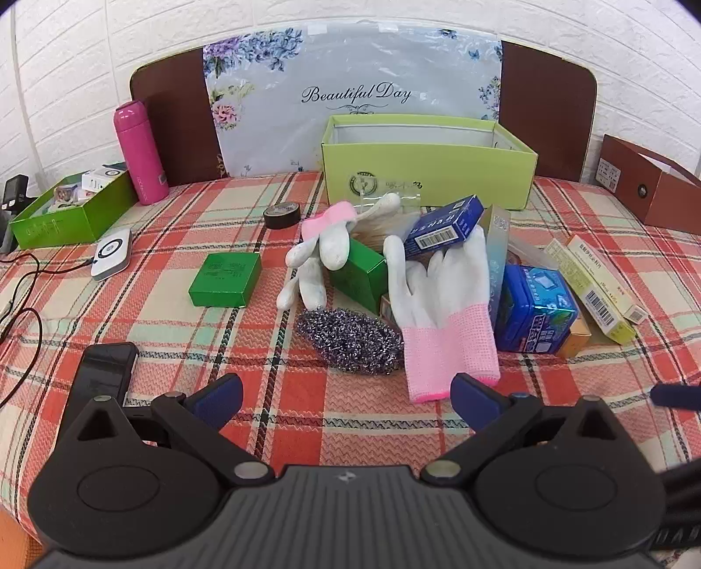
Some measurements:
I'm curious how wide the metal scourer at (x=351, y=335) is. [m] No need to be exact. Around 0.04 m across.
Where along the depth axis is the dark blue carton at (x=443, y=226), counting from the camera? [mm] The depth is 253 mm.
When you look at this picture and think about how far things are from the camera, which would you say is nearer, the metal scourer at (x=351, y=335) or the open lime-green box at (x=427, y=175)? the metal scourer
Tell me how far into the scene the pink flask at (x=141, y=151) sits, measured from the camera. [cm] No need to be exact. Approximately 44 cm.
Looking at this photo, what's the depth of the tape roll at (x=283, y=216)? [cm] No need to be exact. It's roughly 38 cm from the lens.
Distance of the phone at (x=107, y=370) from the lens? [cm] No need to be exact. Approximately 23 cm.
